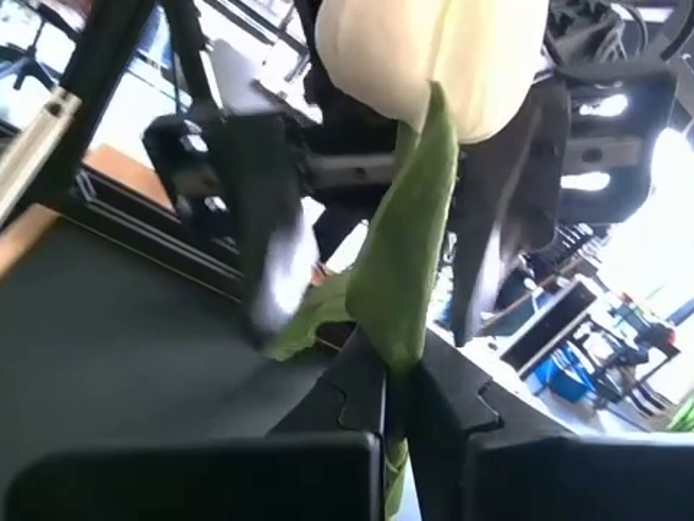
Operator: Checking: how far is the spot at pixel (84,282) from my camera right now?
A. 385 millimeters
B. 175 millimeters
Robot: A.
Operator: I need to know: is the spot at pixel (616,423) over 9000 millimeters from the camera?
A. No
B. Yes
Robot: A.
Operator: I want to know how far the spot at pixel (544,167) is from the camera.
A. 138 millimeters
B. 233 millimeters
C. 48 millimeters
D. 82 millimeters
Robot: A.
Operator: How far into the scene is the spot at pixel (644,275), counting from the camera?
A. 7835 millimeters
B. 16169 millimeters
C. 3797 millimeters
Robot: C.
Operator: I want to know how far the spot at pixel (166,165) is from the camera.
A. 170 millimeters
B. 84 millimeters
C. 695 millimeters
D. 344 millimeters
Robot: A.
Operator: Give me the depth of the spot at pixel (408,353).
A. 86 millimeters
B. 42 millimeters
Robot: A.
